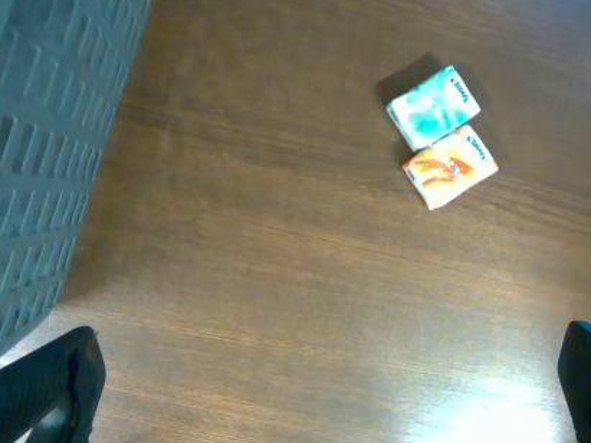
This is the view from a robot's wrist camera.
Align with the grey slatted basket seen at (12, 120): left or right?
left

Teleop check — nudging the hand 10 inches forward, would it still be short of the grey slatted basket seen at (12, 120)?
no

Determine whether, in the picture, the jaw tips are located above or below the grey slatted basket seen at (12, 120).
below

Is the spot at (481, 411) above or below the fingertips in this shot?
below

